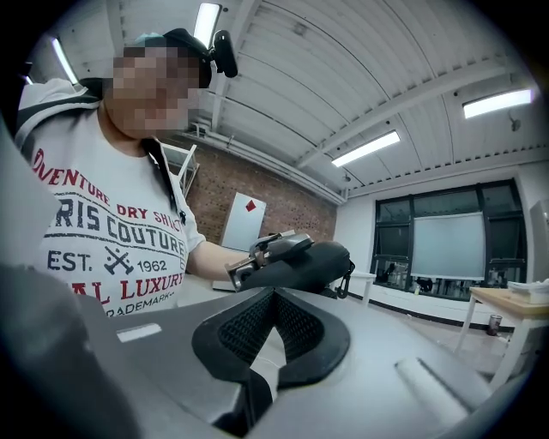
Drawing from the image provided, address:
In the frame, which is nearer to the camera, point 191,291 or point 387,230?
point 191,291

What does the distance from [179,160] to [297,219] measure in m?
2.666

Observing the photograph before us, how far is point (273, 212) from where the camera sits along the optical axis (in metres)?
2.867

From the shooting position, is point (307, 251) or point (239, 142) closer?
point (307, 251)

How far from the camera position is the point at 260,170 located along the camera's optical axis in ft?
9.034

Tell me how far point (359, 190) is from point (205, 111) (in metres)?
3.905

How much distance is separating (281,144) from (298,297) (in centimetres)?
284.1

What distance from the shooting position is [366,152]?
1589mm

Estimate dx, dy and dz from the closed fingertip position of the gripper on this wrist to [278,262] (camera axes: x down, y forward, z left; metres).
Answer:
(-0.007, 0.036, -0.010)

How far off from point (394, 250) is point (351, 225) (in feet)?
4.181

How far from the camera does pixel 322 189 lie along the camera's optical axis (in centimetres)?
307.2

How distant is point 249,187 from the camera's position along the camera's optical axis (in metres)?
2.654

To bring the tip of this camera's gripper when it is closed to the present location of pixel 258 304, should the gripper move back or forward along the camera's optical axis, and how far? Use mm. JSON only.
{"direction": "back", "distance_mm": 39}

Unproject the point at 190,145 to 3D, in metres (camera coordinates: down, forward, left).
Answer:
(-1.498, 2.055, 1.666)

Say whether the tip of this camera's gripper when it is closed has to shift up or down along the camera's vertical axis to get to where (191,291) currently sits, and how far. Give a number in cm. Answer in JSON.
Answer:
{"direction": "down", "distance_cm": 90.5}

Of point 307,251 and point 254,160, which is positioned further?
point 254,160

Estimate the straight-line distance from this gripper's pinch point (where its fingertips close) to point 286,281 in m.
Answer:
0.024

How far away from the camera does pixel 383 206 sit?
2.717m

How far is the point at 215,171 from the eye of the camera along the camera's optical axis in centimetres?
234.8

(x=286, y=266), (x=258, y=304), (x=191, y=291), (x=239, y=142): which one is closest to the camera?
(x=258, y=304)

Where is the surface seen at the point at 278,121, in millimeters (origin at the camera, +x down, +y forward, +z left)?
(-1659, 1828, -50)

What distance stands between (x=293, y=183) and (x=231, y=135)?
1.785 m

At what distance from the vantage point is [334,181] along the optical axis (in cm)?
321.5

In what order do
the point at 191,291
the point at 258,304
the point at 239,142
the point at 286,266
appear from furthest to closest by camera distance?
1. the point at 239,142
2. the point at 191,291
3. the point at 286,266
4. the point at 258,304

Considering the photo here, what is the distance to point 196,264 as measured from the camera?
0.298 m

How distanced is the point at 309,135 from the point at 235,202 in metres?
1.724

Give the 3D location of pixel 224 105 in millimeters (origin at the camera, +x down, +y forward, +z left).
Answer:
(-1927, 1630, 840)
